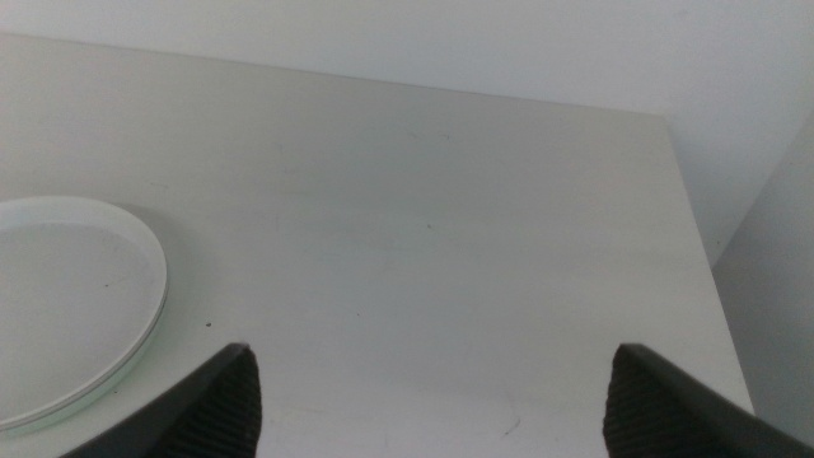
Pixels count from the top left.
Prompt: Where is the white bowl near (64,299) left-right relative to the gripper fingers, and how far, in millimeters?
Response: left by 246 mm

Prompt: Looking at this photo, what's the depth of the white bowl near (64,299), in millimeters?
Response: about 402 mm

